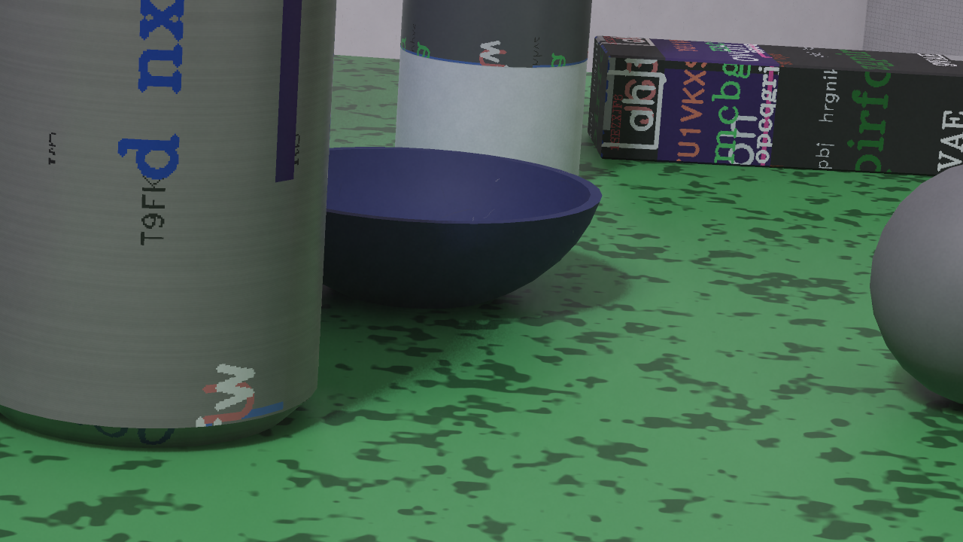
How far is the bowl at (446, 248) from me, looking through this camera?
The bowl at (446, 248) sits about 22.7in away.
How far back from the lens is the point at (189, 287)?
It's roughly 18.5in from the lens.
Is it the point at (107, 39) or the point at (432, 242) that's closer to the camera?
The nearer one is the point at (107, 39).
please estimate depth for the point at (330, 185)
Approximately 25.6in.
